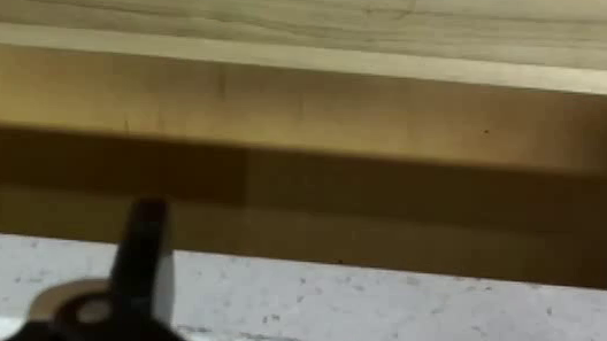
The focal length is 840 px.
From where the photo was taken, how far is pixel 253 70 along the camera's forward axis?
334 mm

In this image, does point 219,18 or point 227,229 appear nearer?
point 219,18

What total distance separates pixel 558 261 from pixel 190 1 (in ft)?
0.73

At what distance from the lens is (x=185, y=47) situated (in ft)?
0.72

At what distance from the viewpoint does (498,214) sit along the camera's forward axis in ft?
1.18

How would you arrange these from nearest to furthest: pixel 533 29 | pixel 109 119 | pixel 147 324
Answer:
pixel 147 324 < pixel 533 29 < pixel 109 119

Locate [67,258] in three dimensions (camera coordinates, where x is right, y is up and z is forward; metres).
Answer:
(-0.065, -0.024, 0.226)

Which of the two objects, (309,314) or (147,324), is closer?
(147,324)

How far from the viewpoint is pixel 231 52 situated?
0.716ft

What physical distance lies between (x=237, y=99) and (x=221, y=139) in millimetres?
20

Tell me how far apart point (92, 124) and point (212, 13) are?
0.15 metres

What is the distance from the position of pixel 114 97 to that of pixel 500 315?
7.39 inches

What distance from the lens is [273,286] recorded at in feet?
0.73

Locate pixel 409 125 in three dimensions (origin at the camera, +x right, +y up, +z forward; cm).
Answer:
(4.2, 1.8, 34.3)

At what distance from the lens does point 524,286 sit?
23.4 centimetres

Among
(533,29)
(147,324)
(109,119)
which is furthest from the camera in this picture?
(109,119)

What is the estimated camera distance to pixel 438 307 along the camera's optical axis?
22.2 centimetres

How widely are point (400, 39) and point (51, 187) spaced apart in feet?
0.67

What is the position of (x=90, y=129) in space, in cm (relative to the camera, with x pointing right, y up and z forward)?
(-9.0, 1.8, 34.8)

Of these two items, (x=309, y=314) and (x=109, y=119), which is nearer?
(x=309, y=314)

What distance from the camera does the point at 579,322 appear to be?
0.22 meters

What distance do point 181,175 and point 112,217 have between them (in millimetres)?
38

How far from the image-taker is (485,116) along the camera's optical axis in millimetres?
341
